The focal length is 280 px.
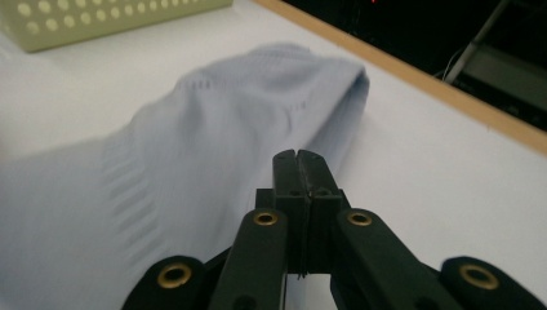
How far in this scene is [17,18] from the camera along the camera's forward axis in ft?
0.772

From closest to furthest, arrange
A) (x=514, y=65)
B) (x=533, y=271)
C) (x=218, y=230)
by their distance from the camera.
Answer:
(x=218, y=230), (x=533, y=271), (x=514, y=65)

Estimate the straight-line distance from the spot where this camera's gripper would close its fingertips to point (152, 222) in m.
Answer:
0.072

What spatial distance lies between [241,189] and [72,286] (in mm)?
89

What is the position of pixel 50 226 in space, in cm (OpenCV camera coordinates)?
(-9.6, 3.1, 12.1)

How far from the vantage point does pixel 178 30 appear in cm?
33.5

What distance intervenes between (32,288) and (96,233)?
2.6 cm

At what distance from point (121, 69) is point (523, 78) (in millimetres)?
1717

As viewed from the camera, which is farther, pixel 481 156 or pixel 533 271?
pixel 481 156

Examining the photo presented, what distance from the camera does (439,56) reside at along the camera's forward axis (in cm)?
152.8

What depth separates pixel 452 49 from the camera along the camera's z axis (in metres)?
1.463

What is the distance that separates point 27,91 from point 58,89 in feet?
0.069

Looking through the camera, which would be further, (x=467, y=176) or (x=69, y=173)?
(x=467, y=176)

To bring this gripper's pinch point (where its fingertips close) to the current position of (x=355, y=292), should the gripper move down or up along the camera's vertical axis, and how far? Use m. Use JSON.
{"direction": "down", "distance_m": 0.025}

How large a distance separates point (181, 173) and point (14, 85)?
0.181m

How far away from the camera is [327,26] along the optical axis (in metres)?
0.470

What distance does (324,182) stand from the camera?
0.268 ft

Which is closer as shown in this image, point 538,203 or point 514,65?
point 538,203

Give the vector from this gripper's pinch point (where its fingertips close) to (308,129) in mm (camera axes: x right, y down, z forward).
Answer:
(14, -23, 69)

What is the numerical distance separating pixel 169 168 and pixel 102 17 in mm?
222

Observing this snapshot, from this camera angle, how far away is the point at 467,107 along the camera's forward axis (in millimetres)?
361

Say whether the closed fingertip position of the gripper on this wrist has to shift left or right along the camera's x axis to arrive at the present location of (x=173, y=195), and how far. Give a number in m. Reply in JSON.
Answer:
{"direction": "left", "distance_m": 0.061}

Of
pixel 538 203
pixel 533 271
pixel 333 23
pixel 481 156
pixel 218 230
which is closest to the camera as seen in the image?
pixel 218 230

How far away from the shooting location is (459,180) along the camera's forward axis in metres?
0.235

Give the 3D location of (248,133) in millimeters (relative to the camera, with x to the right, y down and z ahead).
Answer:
(-17, -14, 190)

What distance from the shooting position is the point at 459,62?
140.7 centimetres

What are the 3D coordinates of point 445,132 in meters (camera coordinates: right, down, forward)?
(0.174, -0.022, 0.281)
